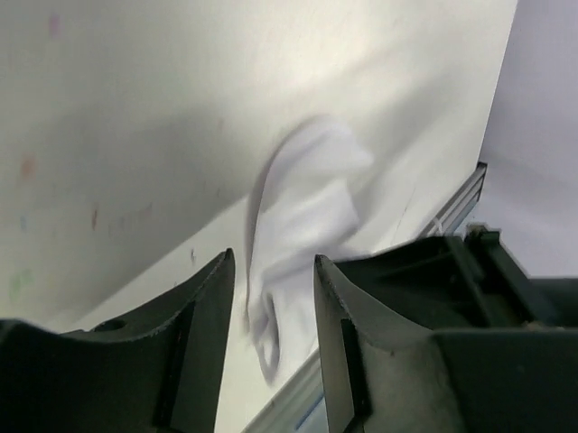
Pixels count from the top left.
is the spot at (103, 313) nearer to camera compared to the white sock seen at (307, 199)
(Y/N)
Y

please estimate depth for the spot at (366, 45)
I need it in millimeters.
roughly 210 mm

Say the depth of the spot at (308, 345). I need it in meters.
roughly 0.211 m

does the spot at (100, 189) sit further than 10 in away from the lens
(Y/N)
N

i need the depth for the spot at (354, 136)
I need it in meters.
roughly 0.232 m

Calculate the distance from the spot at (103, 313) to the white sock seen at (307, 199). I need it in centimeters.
roughly 12.5 cm

